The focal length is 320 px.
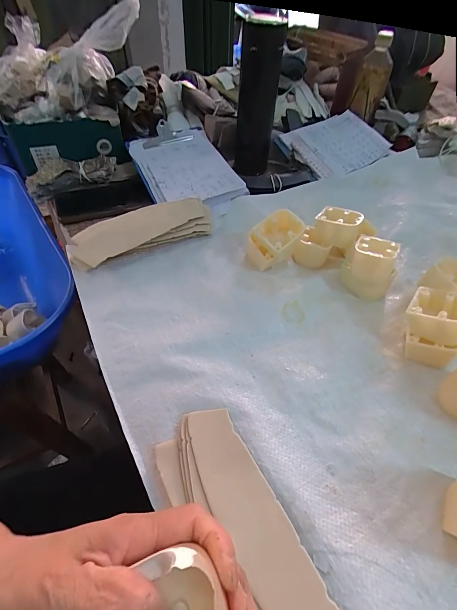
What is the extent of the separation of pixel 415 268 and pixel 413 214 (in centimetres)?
12.8

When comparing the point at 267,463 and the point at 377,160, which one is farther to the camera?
the point at 377,160

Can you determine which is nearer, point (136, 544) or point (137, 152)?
point (136, 544)

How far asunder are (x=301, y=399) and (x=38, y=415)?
579 mm

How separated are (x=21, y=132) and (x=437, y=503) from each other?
71.0 cm

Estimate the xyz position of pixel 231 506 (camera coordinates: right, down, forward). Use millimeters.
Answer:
(2, 158, 250)

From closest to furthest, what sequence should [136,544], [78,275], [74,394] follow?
[136,544] → [78,275] → [74,394]

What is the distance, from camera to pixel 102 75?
0.583 m

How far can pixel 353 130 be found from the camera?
698 millimetres

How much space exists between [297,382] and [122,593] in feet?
0.749

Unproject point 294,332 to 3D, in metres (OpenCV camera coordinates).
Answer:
(0.077, 0.032, 0.371)

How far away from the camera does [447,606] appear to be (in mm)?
225

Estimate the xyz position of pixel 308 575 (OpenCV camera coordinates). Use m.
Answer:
(0.055, 0.189, 0.221)

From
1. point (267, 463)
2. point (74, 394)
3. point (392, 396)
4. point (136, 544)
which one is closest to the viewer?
point (136, 544)

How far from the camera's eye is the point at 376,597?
0.722 feet

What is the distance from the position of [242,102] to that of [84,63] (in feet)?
0.892

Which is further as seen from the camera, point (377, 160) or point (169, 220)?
point (377, 160)

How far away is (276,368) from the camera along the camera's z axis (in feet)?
1.119

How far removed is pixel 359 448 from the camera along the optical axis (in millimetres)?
292

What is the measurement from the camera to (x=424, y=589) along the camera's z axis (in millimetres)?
230

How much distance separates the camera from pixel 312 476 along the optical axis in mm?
274

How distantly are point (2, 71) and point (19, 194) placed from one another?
0.250m

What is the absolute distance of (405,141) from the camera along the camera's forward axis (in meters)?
0.681
